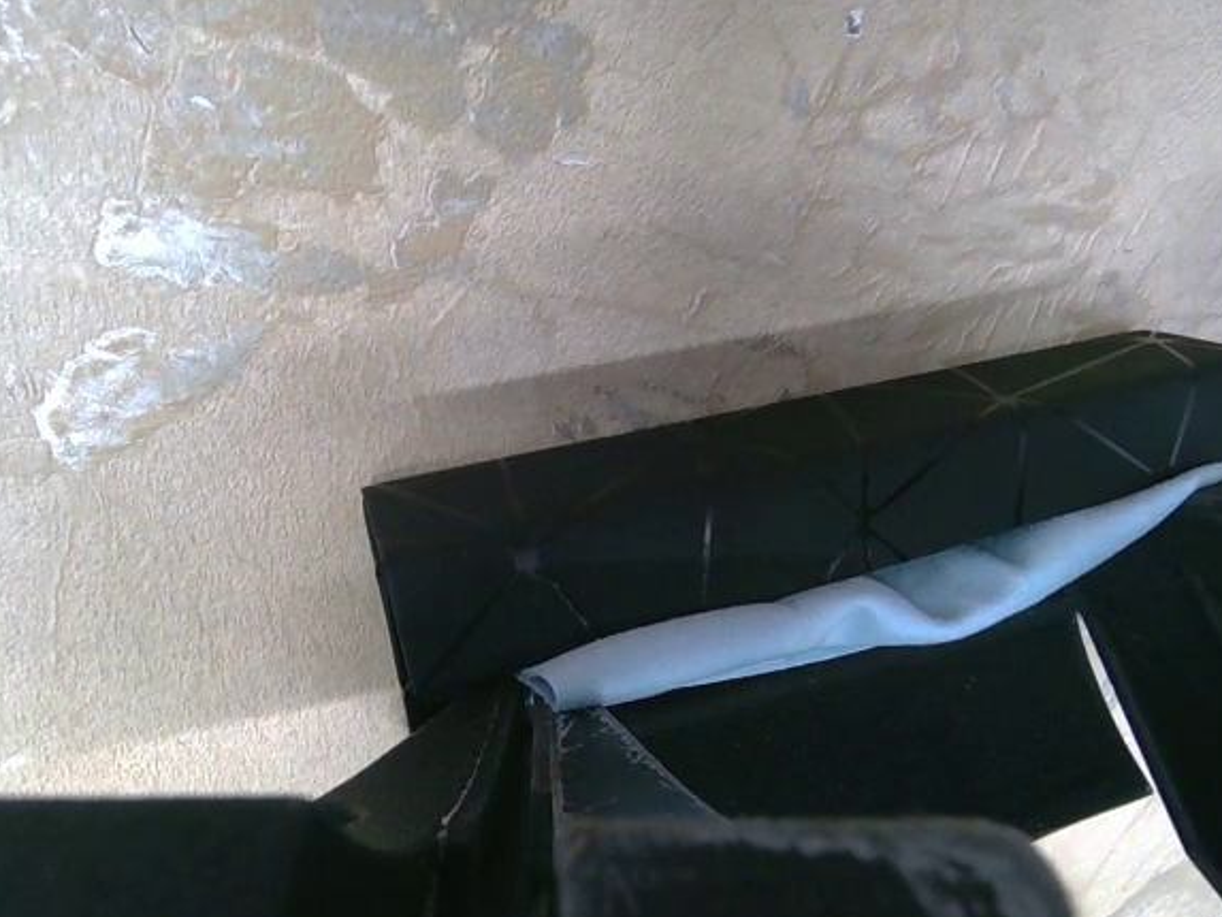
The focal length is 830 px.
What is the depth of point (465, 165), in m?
0.12
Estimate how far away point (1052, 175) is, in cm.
14.9
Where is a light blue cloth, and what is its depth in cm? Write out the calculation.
Pixel: (937, 600)
Opposite edges: (881, 570), (903, 646)
Size in pixels = sqrt((903 - 881)^2 + (646 - 570)^2) = 79 px
Physical size: about 1.2 cm
Distance from the camera = focal length * physical size / size in pixels = 830 * 1.2 / 79 = 12.6 cm
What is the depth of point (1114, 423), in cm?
13.9
